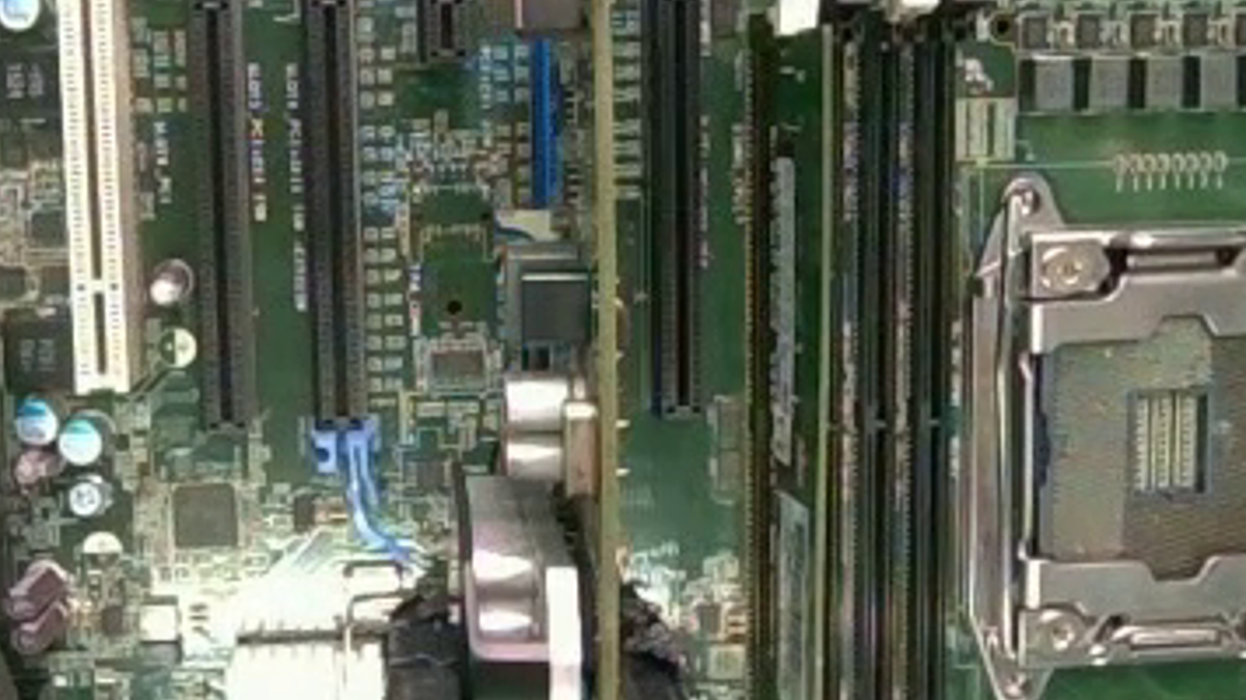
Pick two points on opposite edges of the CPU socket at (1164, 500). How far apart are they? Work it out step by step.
Real size: about 8.3 cm
Opposite edges: (1158, 229), (1168, 659)
Size in the image = sqrt((1168 - 1158)^2 + (659 - 229)^2) = 430 px
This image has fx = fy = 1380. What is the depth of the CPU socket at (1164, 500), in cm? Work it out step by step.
Depth = focal length * real size / size in the image = 1380 * 8.3 / 430 = 26.6 cm
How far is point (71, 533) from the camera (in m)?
0.254
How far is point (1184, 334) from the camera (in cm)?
25.8
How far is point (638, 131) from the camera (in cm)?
25.0
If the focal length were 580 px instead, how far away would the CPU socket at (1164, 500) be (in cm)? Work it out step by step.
Depth = focal length * real size / size in the image = 580 * 8.3 / 430 = 11.2 cm
